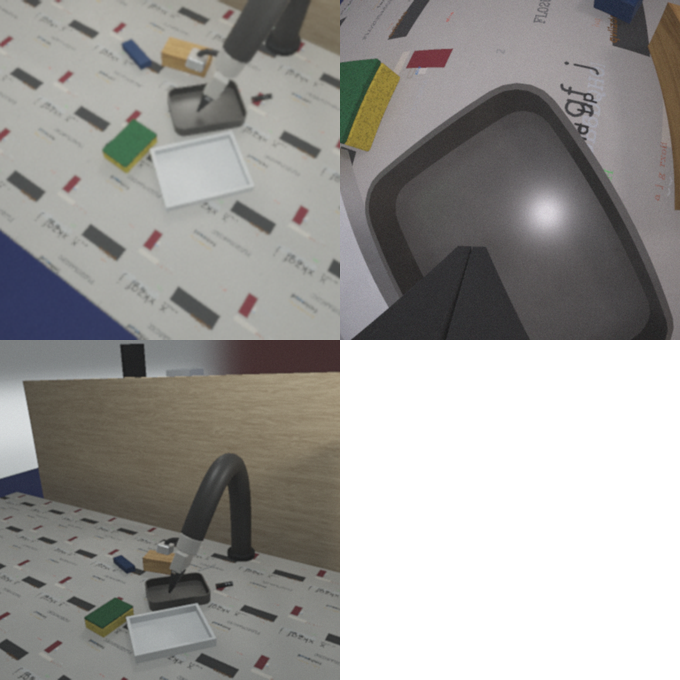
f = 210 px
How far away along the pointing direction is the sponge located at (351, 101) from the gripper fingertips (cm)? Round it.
4 centimeters
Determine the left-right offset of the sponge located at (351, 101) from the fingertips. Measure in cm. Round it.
left: 10 centimeters
